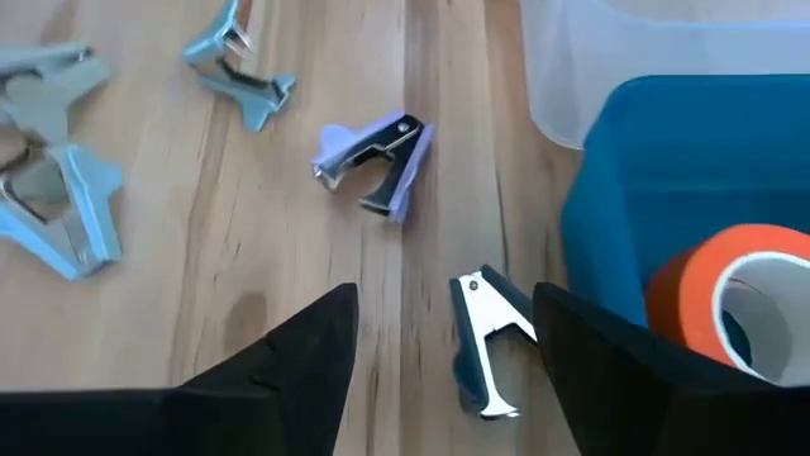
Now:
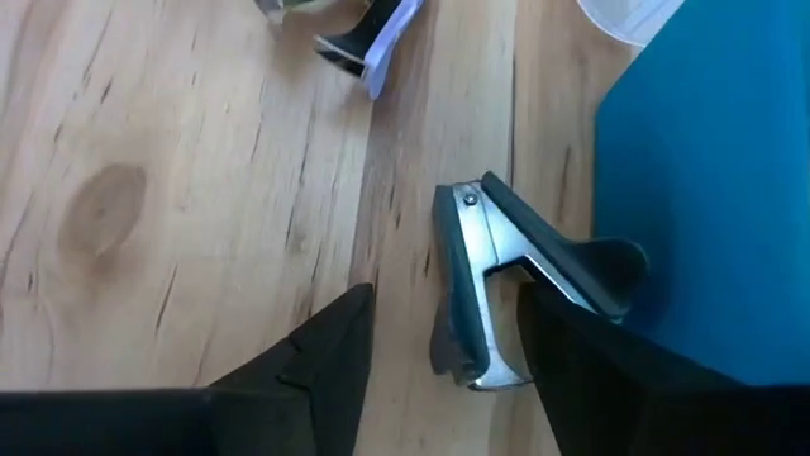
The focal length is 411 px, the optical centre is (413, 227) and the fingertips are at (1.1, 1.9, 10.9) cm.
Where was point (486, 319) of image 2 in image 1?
[486, 367]
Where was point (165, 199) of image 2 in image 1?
[278, 310]
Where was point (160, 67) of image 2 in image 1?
[266, 225]
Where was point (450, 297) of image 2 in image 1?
[460, 353]
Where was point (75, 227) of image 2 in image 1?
[230, 336]
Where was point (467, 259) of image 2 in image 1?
[471, 327]
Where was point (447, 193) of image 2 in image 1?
[456, 283]
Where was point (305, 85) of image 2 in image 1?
[356, 218]
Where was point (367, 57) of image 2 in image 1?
[390, 205]
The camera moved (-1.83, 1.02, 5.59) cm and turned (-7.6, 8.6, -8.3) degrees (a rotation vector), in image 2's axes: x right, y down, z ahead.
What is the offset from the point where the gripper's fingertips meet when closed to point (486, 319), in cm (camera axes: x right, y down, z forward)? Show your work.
Match in image 1: (486, 367)
Lens distortion: small
Corrected for the turn = (486, 367) rotated by (7.6, -8.6, 8.3) degrees = (406, 311)
Shift in x = 406 − 486 = -80 px
Pixels from centre = 406 − 413 = -7 px
Depth = (focal length × move right − pixels from centre × move ahead) / shift = (411 × (-1.83) − (-7) × 5.59) / (-80) = (-752.13 − (-39.13)) / (-80) = -713 / (-80) = 8.9 cm
Right of the camera = (x − centre x) × depth / focal length = (486 − 413) × 8.9 / 411 = 1.6 cm
Down from the camera = (y − centre y) × depth / focal length = (319 − 227) × 8.9 / 411 = 2.0 cm
Offset = (right, down, depth) − fingertips = (1.6, 2.0, 8.9) − (1.1, 1.9, 10.9) = (0.5, 0.1, -2.0) cm
Between the fingers? yes
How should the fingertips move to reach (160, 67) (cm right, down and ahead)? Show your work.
Match in image 1: (266, 225)
Lens distortion: small
Corrected for the turn = (266, 225) rotated by (7.6, -8.6, 8.3) degrees = (196, 140)
Shift in y = 140 − 67 = 73 px
Pixels from centre = 140 − 227 = -87 px
Depth = (focal length × move down − pixels from centre × move ahead) / shift = (411 × 1.02 − (-87) × 5.59) / 73 = (419.22 − (-486.33)) / 73 = 905.55 / 73 = 12.4 cm
Right of the camera ≈ -7.8 cm
Down from the camera ≈ -4.9 cm
Offset = (right, down, depth) − fingertips = (-7.8, -4.9, 12.4) − (1.1, 1.9, 10.9) = (-8.9, -6.8, 1.5) cm
Between the fingers? no
